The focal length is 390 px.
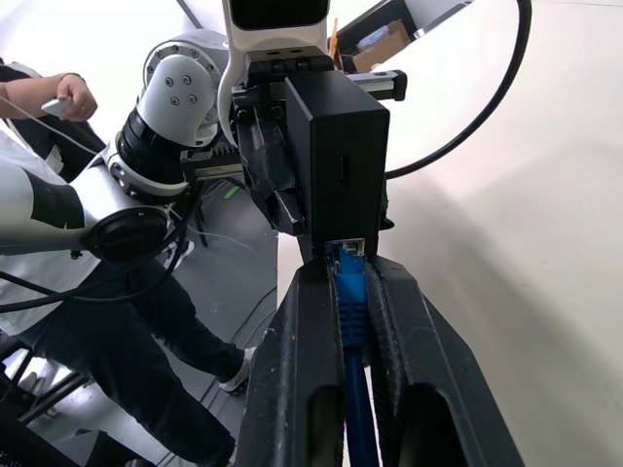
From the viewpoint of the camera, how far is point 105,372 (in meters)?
0.86

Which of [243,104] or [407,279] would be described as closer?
[407,279]

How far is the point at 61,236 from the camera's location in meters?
0.27

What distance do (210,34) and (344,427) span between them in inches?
9.42

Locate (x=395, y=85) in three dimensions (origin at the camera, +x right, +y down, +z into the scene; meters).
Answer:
(0.039, -0.064, 0.166)

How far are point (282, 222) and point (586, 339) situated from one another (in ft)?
0.51

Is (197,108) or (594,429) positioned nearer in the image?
(594,429)

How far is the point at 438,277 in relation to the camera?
243mm

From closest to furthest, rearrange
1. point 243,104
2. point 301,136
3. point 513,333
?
point 301,136
point 243,104
point 513,333

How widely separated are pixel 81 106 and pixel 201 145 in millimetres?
762

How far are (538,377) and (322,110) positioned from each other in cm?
15.9

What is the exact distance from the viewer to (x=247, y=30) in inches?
5.93

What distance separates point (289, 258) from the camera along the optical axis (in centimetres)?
33.6

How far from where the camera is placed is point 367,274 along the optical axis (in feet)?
0.28

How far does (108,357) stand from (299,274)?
36.32 inches

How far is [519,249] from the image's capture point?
224 millimetres

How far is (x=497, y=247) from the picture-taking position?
234 mm

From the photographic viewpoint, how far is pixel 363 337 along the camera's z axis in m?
0.08

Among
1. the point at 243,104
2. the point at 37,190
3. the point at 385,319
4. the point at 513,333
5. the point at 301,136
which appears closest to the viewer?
the point at 385,319

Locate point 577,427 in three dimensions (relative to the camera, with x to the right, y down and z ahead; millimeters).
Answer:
(106, 76, 148)

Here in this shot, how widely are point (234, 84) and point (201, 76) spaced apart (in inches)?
2.73

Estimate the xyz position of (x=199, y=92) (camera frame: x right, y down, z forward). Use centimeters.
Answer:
(-6.5, -8.5, 23.1)

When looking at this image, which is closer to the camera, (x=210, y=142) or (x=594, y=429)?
(x=594, y=429)
